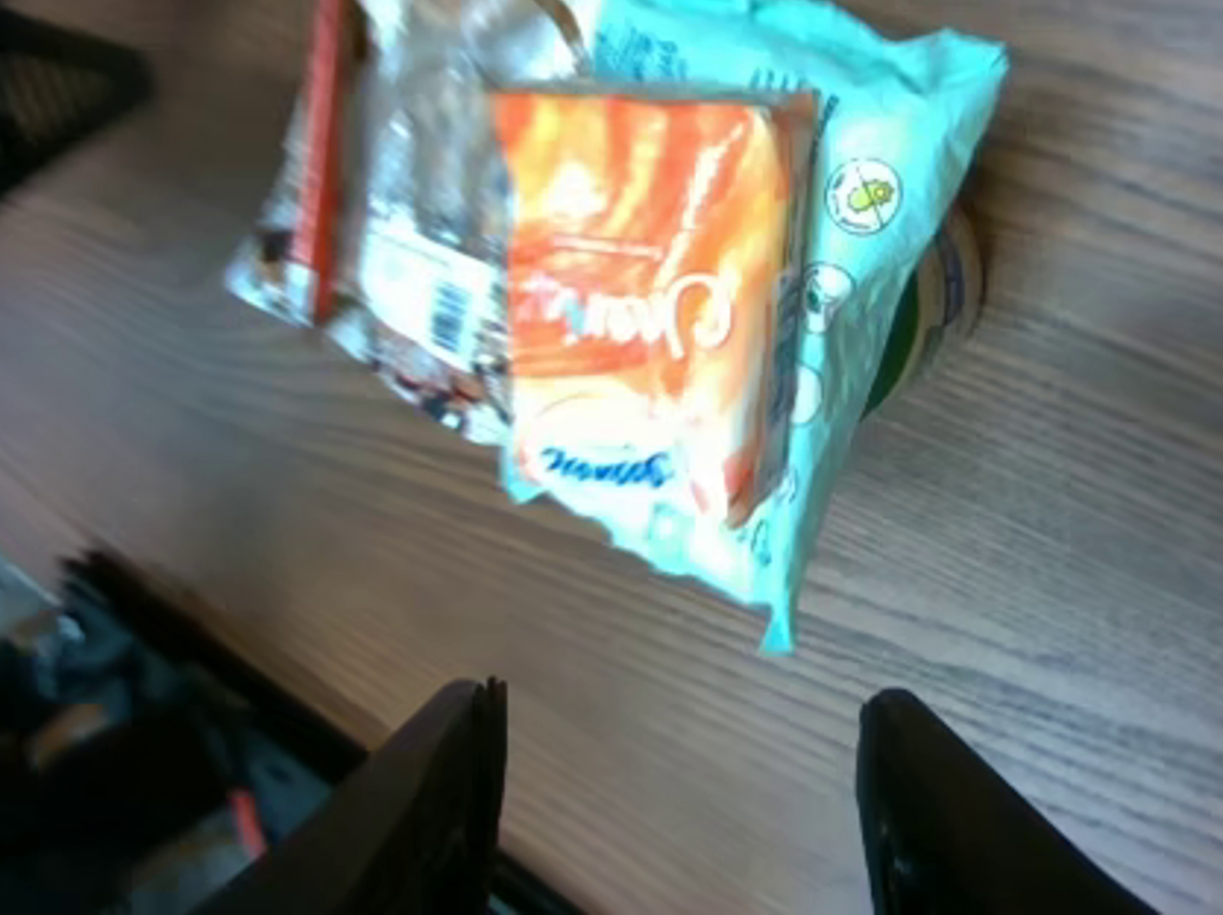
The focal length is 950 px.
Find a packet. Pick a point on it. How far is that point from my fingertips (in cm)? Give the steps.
Where the fingertips would meet: pixel (684, 732), depth ≈ 9.5 cm
Packet: pixel (658, 177), depth ≈ 15.0 cm
Forward = object depth − fingertip depth = 15.0 − 9.5 = 5.5 cm
Right of the fingertips ≈ -0.4 cm
Down from the fingertips ≈ -6.7 cm
Total distance = √(forward² + right² + down²) = √(5.5² + (-0.4)² + (-6.7)²) = 8.7 cm
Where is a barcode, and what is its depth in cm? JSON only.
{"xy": [450, 297], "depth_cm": 32.4}
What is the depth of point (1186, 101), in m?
0.226
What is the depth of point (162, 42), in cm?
42.4
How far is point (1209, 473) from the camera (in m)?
0.239
